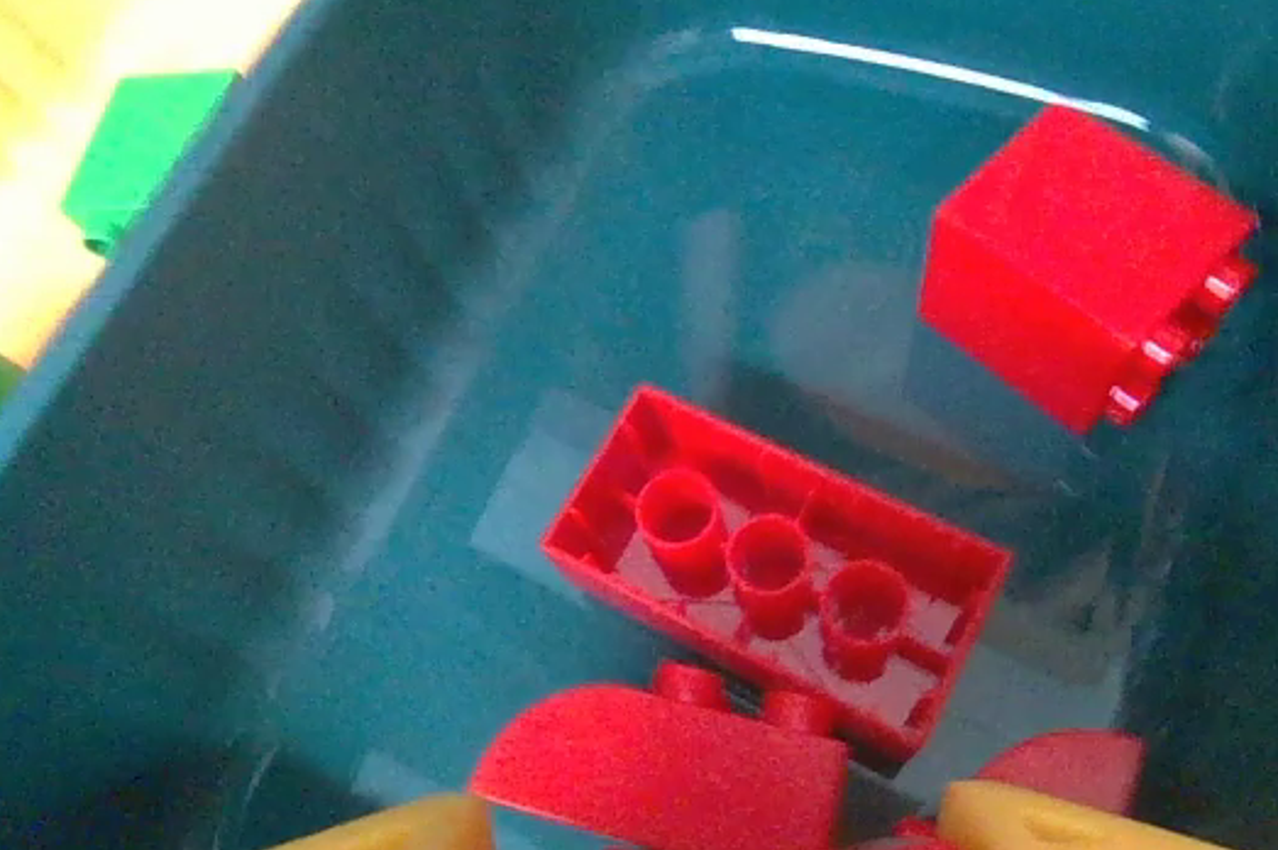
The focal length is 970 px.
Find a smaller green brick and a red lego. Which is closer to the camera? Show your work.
Smaller green brick: at (157, 113), depth: about 21.0 cm
Red lego: at (1086, 267), depth: about 15.0 cm
Depths: 15.0 < 21.0
Answer: red lego
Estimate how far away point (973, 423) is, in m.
0.177
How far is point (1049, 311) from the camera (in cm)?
15.3
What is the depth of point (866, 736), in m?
0.140
